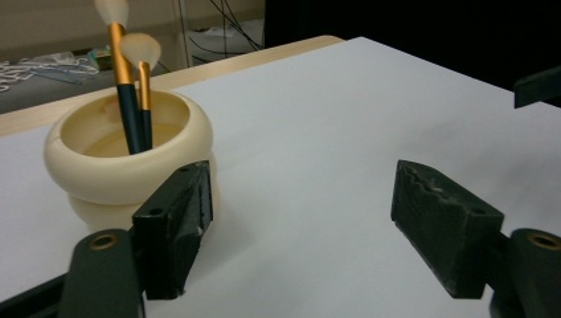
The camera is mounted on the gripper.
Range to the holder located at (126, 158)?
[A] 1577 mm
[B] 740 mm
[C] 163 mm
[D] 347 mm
C

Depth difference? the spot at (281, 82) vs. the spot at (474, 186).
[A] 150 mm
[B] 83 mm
A

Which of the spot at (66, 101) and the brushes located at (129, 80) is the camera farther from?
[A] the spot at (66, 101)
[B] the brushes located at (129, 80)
A

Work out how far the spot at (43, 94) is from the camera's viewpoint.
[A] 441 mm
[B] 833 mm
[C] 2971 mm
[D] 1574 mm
D

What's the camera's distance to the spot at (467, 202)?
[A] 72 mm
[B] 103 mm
A

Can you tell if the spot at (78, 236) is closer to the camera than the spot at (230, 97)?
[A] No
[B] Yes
B

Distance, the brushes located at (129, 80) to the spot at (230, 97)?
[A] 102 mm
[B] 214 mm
B

